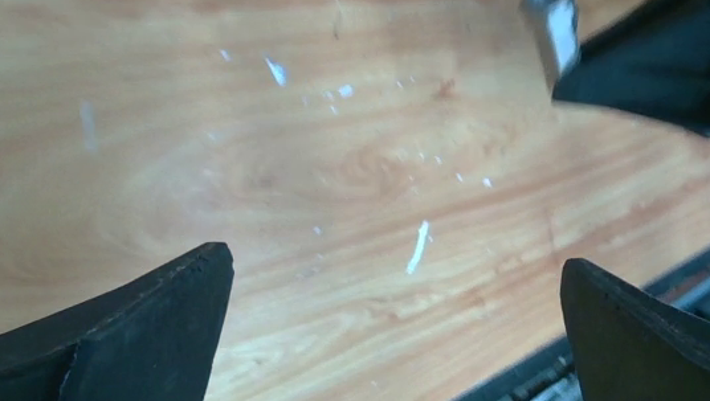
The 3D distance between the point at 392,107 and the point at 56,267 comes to 19.1 cm.
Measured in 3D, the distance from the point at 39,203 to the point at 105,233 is 2.9 cm.
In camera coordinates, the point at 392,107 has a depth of 33.8 cm.
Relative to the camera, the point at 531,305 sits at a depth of 42.0 cm.
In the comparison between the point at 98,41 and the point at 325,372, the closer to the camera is the point at 98,41.
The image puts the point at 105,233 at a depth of 25.7 cm.
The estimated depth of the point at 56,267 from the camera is 24.8 cm.
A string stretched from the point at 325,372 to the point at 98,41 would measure 20.3 cm.
